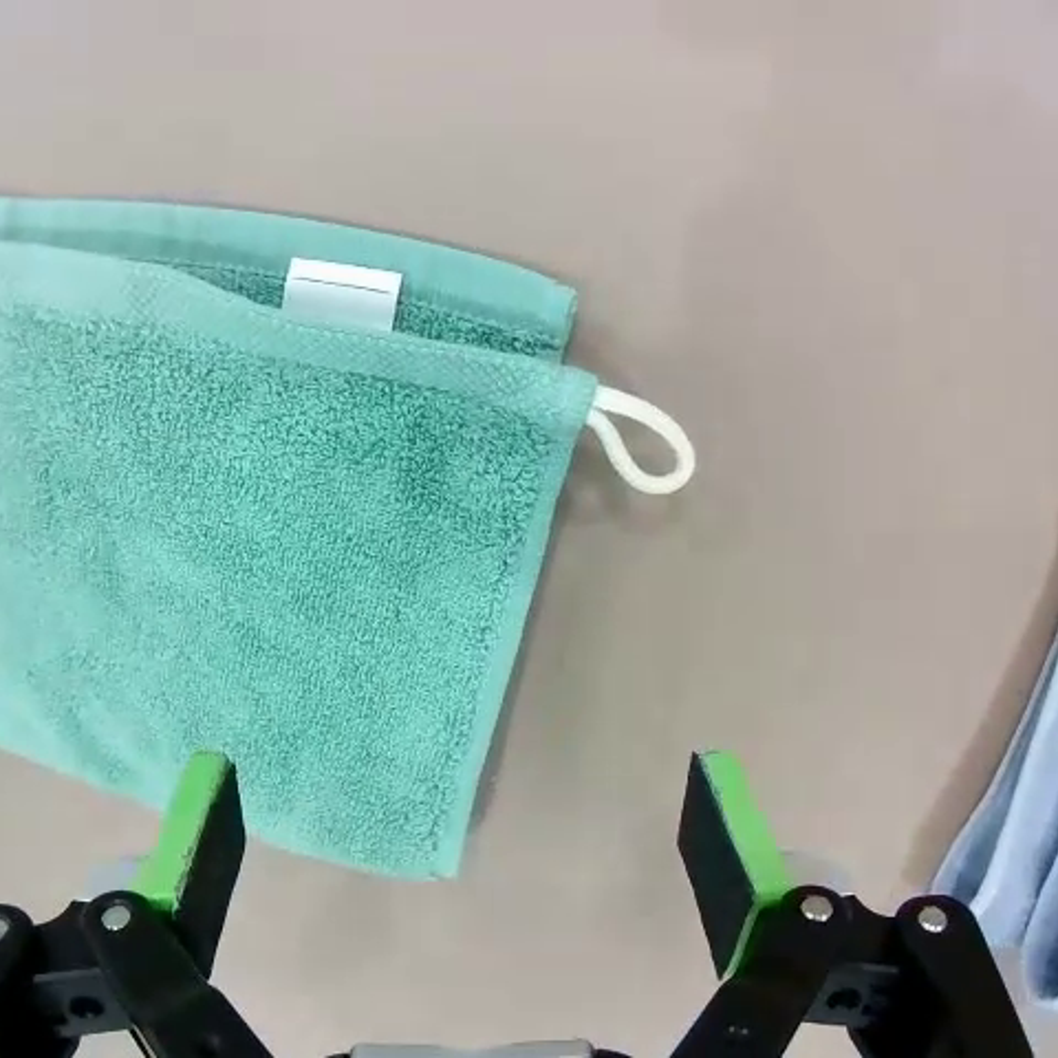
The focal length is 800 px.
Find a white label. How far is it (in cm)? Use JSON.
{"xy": [342, 292], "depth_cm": 20.8}
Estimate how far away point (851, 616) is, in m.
0.211
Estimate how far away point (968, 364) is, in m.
0.190
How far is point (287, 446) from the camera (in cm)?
21.6
